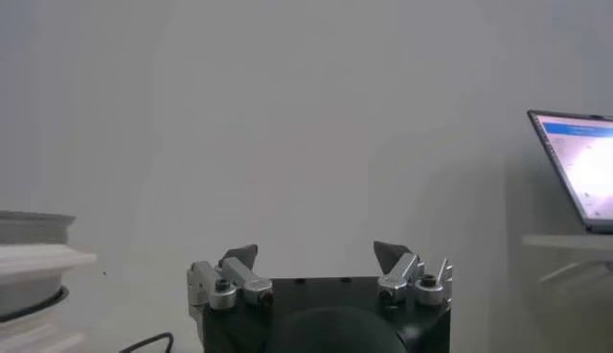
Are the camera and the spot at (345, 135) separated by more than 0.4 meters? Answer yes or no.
Yes.

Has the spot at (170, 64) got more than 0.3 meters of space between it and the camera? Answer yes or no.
Yes.

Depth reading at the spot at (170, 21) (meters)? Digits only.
0.620

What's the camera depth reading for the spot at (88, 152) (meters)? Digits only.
0.559

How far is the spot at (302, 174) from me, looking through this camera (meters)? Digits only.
0.618

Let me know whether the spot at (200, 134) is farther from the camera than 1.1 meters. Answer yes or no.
No.

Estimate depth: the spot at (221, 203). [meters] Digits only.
0.583

